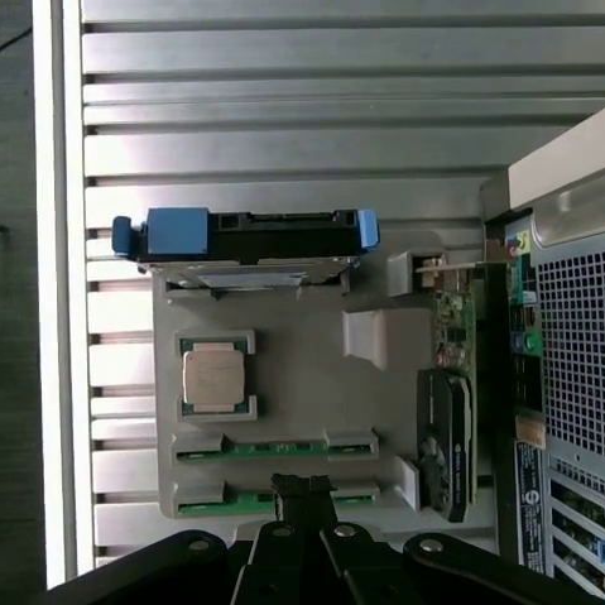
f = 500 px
Check whether the width of the CPU is under 4 in.
=> yes
dist the blue label at [178, 231] to the CPU at [217, 375]?
=> About 6.2 in.
The CPU or the blue label: which one is nearer the camera?
=> The blue label, I think.
